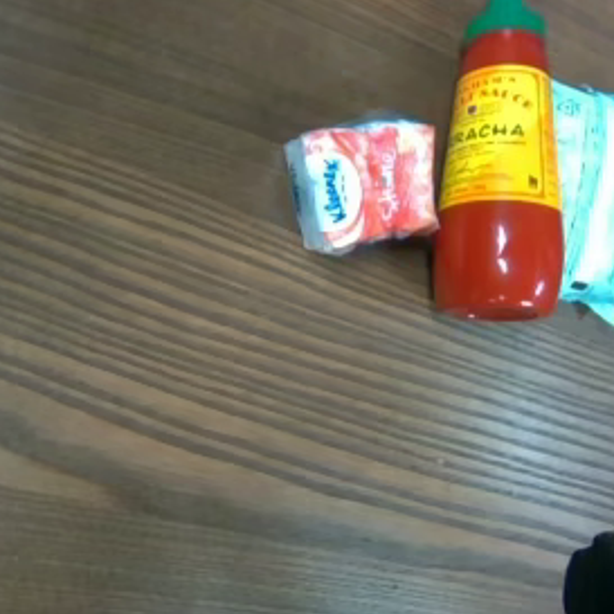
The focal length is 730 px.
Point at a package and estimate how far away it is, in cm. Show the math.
Pixel: (360, 165)
Endpoints: (296, 197), (433, 172)
Size in pixels = sqrt((433 - 296)^2 + (197 - 172)^2) = 139 px
True size ≈ 6.7 cm
Distance = focal length * true size / size in pixels = 730 * 6.7 / 139 = 35.2 cm
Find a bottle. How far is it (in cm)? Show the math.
Pixel: (500, 221)
Endpoints: (448, 146), (554, 146)
Size in pixels = 554 - 448 = 106 px
True size ≈ 4.9 cm
Distance = focal length * true size / size in pixels = 730 * 4.9 / 106 = 33.7 cm
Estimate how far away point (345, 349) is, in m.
0.368
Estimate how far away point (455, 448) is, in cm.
38.9
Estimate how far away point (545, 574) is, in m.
0.407
